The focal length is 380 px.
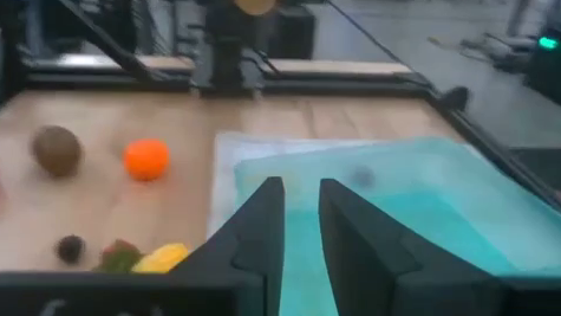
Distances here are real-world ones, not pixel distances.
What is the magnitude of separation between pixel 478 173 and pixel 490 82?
10.123 feet

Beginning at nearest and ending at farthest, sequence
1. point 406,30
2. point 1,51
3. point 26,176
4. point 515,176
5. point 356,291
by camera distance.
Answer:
point 356,291, point 26,176, point 515,176, point 1,51, point 406,30

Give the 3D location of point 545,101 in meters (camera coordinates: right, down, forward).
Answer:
(1.901, -0.410, 2.800)

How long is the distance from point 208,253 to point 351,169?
1.216 feet

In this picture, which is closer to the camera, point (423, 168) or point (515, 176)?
point (423, 168)

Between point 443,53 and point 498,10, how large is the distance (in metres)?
1.187

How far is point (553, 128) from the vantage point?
7.902 ft

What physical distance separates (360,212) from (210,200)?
0.353 meters

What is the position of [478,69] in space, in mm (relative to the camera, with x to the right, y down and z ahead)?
(1689, -759, 3288)

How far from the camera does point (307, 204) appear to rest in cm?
42.2

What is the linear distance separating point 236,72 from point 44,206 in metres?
0.366

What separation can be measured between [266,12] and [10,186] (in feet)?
1.126

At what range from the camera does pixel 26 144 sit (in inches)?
19.16

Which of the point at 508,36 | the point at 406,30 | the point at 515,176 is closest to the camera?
the point at 515,176

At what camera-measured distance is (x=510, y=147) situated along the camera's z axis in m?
2.161

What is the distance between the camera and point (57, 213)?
1.266 ft

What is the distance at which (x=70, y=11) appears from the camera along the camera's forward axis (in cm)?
56.3

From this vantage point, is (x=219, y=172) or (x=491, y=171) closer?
(x=491, y=171)

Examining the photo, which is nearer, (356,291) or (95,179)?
(356,291)

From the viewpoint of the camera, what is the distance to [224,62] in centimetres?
63.6

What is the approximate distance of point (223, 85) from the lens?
2.120 ft

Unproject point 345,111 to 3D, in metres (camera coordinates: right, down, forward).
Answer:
(0.107, -0.078, 0.641)

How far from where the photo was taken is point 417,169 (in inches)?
17.78
